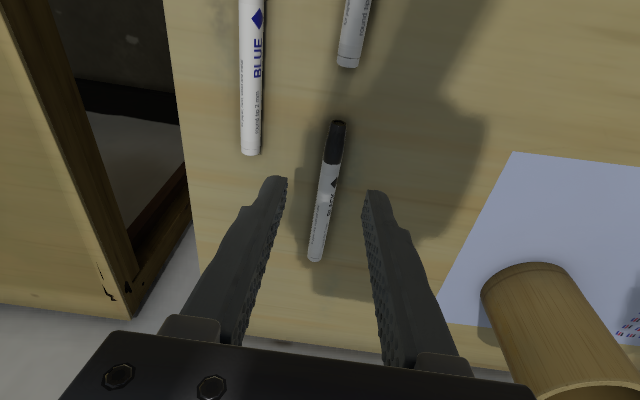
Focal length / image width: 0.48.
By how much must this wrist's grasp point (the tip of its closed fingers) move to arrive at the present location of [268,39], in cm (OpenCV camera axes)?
(-3.4, -9.6, 2.5)

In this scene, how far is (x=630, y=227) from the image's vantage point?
10.12 inches

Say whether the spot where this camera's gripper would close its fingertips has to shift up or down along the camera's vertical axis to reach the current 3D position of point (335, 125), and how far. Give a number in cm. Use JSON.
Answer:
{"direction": "up", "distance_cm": 4.8}

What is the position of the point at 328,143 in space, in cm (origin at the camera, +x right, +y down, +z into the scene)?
(0.6, -3.9, 21.9)

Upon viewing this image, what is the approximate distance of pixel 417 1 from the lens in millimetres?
176

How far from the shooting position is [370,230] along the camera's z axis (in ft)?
0.45

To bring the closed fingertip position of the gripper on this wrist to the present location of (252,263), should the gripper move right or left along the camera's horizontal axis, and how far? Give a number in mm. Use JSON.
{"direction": "left", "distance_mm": 24}

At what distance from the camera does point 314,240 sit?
27.2cm

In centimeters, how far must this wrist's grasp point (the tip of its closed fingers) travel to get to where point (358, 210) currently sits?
10.3

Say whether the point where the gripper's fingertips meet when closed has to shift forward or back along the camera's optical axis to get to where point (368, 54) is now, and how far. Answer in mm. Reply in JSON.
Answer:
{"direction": "forward", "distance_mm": 26}

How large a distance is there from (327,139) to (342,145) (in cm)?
1.1

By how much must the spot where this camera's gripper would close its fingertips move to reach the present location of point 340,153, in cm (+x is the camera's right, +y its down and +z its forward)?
(1.2, -3.1, 5.4)

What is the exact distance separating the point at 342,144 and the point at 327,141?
0.035ft

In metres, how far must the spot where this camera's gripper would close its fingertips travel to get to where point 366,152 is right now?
0.08

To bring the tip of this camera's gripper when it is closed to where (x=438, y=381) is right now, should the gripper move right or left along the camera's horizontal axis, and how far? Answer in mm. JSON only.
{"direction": "right", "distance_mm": 19}

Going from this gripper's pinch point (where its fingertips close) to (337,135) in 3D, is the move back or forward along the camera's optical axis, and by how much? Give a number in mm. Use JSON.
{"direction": "forward", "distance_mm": 45}

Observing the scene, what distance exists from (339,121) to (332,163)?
0.03 metres

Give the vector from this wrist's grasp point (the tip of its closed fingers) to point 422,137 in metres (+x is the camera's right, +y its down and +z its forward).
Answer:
(0.070, -0.043, 0.055)

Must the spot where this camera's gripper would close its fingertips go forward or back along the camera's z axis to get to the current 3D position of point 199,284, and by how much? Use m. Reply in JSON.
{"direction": "back", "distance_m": 0.082}

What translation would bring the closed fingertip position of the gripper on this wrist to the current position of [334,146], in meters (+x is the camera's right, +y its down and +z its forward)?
(0.007, -0.035, 0.049)
